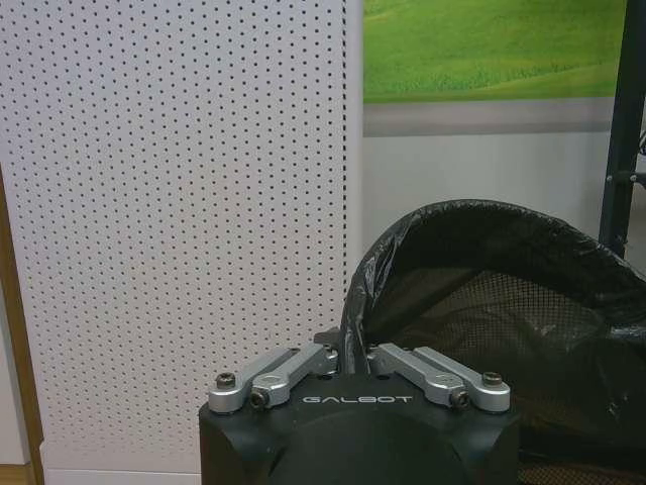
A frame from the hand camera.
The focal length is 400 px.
**Need depth of the surface at [604, 208] from the camera.
(A) 147.7 centimeters
(B) 95.0 centimeters**
(B) 95.0 centimeters

**How far does the camera sit from the surface at [537, 292]?
(A) 41.0 centimeters
(B) 29.3 centimeters**
(B) 29.3 centimeters

**Let me know the depth of the surface at [50, 21].
(A) 32.9 centimeters
(B) 19.5 centimeters
(C) 55.6 centimeters
(D) 93.9 centimeters**
(C) 55.6 centimeters

**What is the distance between the camera and the surface at [285, 25]?
(A) 53.7 centimeters
(B) 37.1 centimeters**
(A) 53.7 centimeters

**How far away from the viewer does the surface at [128, 154] sit?
(A) 112.2 centimeters
(B) 58.4 centimeters**
(B) 58.4 centimeters

**How much distance separates the camera from the surface at [96, 460]?
(A) 69.4 centimeters
(B) 35.5 centimeters
(C) 18.1 centimeters
(D) 9.3 centimeters**
(A) 69.4 centimeters

**Please give distance of the surface at [50, 21] from the surface at [537, 292].
(A) 70.0 centimeters
(B) 34.1 centimeters**
(A) 70.0 centimeters

